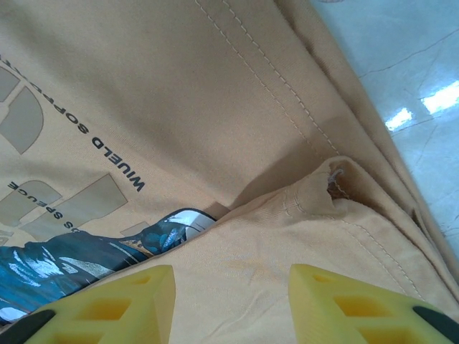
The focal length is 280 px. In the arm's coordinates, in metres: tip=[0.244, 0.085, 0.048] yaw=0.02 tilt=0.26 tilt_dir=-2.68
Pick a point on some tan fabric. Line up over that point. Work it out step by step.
Tan fabric: at (224, 99)
Spot straight below the gripper: (246, 219)
Error right in the picture: about -0.011 m
Error up in the picture: about 0.047 m
Picture right, in the arm's axes = (cos(yaw), sin(yaw)) = (cos(0.02), sin(0.02)) = (1.000, 0.020)
Picture up, in the arm's axes = (-sin(yaw), cos(yaw)) = (-0.020, 1.000)
Move = error right * picture right + error up * picture up = -0.011 * (1.000, 0.020) + 0.047 * (-0.020, 1.000) = (-0.012, 0.047) m
Target = tip + move = (0.244, 0.085) + (-0.012, 0.047) = (0.232, 0.132) m
Distance to move = sqrt((-0.012)^2 + 0.047^2) = 0.049 m
Already lined up (within 0.02 m)? 0.049 >= 0.02, so no
